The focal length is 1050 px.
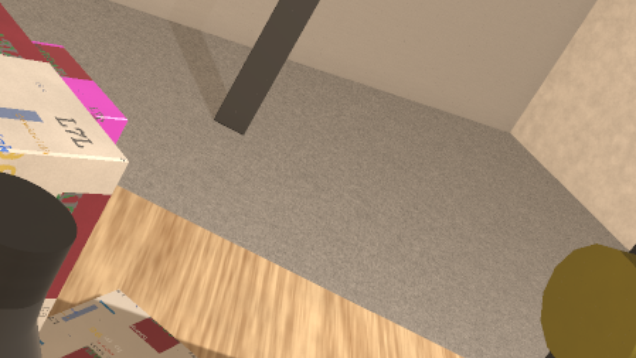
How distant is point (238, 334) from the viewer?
0.845 m

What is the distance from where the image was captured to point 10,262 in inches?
8.90

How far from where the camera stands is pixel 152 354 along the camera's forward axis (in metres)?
0.748

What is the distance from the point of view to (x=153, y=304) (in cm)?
81.9

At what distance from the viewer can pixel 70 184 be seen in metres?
0.345

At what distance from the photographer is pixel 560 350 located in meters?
0.770
